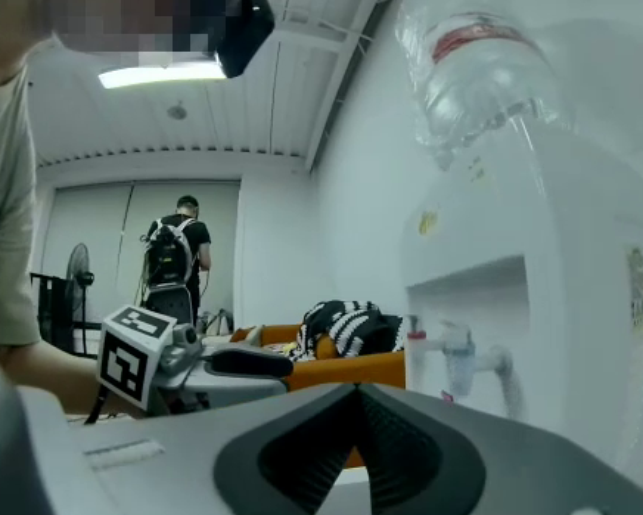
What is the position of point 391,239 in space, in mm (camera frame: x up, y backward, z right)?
(96, -1125, 362)

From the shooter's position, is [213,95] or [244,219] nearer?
[213,95]

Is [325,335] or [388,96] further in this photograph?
[388,96]

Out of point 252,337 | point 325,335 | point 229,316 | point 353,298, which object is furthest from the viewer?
point 229,316

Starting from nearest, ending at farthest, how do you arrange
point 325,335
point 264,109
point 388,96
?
point 325,335
point 388,96
point 264,109

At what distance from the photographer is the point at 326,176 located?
258.8 cm

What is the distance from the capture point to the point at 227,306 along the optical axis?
2.934 meters

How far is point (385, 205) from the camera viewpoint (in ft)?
3.938

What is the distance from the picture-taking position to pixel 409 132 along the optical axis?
3.210ft

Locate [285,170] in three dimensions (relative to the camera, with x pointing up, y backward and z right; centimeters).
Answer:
(128.7, -326.7, -55.2)

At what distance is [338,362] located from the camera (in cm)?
65.3

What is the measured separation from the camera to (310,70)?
1.888m

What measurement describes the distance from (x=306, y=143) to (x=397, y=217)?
2455mm

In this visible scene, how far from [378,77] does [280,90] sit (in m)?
1.276

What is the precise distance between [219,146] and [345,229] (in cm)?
244.0

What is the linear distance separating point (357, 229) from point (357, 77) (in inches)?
55.54

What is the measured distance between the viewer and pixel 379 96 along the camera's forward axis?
128.9 cm

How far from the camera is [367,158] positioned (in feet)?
4.785

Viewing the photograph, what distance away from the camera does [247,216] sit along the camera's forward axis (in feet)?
9.939

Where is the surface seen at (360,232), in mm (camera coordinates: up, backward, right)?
(177, -1533, 268)

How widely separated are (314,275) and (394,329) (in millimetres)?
2085

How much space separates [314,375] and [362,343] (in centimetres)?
31.1

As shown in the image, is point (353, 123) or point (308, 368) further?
point (353, 123)
